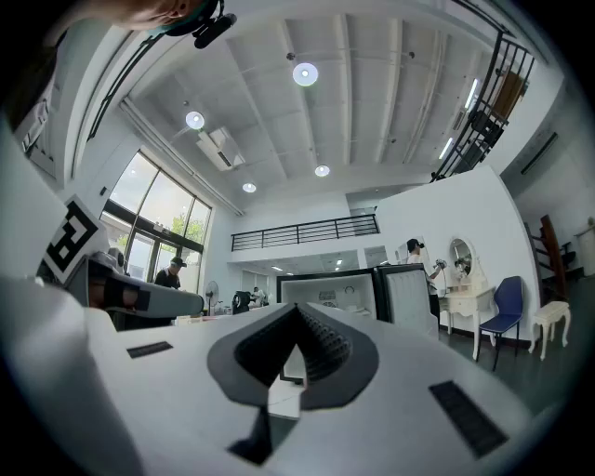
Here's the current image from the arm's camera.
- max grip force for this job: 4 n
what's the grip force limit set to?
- 4 n
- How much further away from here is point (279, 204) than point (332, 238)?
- That's about 3.0 feet.
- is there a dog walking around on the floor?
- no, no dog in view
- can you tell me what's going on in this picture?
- it's a fisheye view over a gripper in a bright, high-ceilinged white room with a few people, big windows, a balcony railing and a white vanity table.
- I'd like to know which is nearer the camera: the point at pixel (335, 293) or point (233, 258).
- Should be the point at pixel (335, 293).
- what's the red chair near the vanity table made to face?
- the chair there is blue, not red
